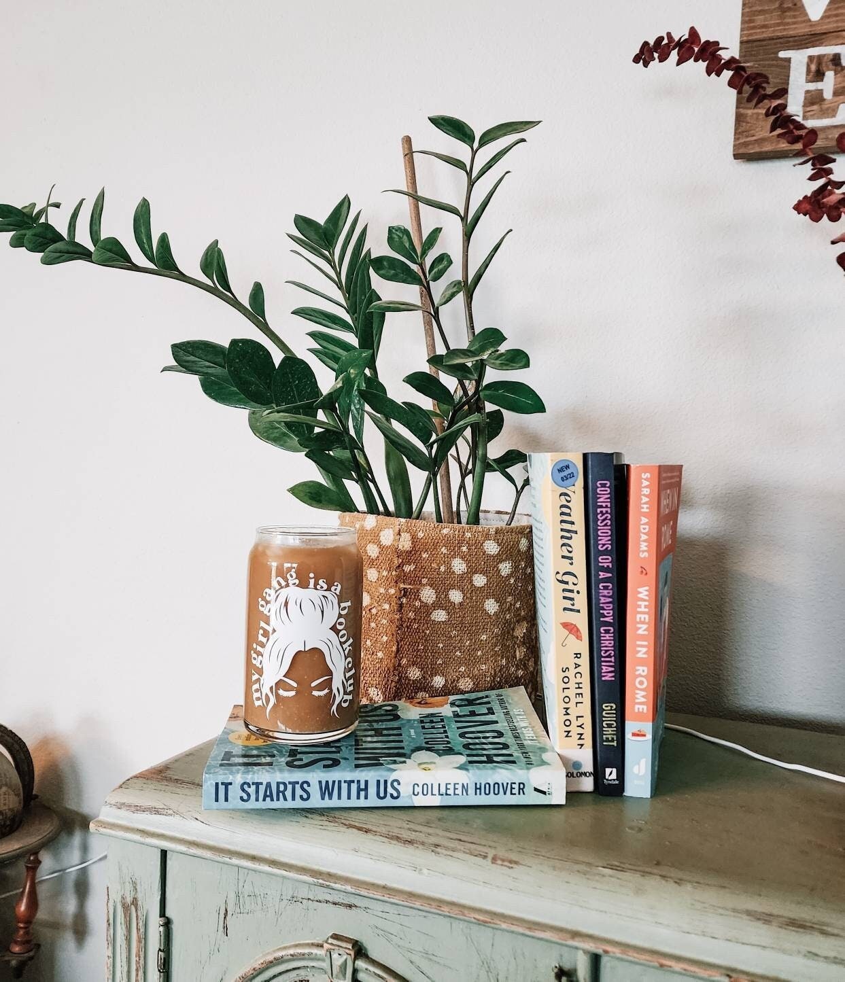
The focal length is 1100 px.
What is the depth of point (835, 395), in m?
0.812
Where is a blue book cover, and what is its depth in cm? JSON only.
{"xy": [397, 759], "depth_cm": 62.3}
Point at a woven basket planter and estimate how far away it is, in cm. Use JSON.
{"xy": [444, 607], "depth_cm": 71.4}
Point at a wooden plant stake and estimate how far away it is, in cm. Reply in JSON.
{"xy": [425, 313], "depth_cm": 80.0}
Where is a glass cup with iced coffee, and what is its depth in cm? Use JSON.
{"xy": [302, 633], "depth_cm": 64.0}
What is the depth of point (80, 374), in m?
1.108
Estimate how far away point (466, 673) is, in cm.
72.7
